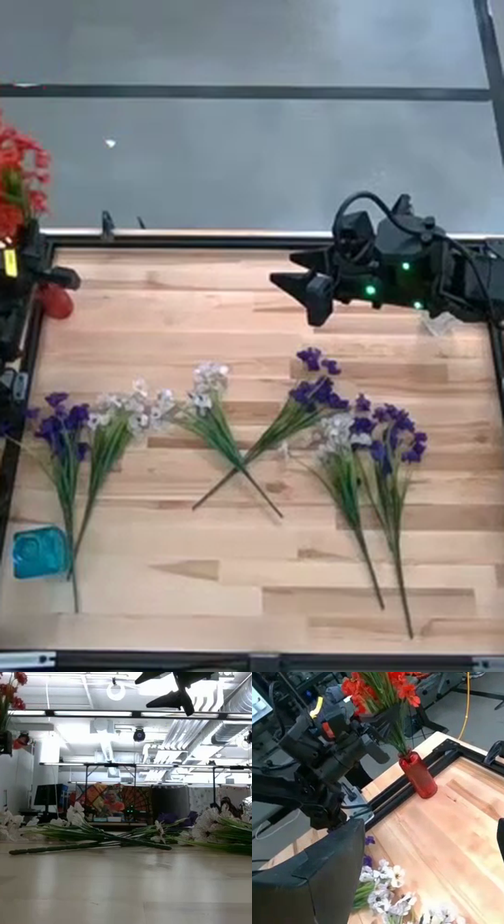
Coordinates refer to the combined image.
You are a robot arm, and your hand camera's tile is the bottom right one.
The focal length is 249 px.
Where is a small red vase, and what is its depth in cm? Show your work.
Location: (419, 776)
Edge pixels: (408, 780), (427, 768)
Size in pixels = √((427 − 408)² + (780 − 768)²) = 22 px
Actual size ≈ 5.0 cm
Distance = focal length × actual size ÷ size in pixels = 249 × 5.0 ÷ 22 = 56.6 cm
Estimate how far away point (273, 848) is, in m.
2.376
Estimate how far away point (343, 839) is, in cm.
8.1
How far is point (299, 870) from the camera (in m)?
0.061
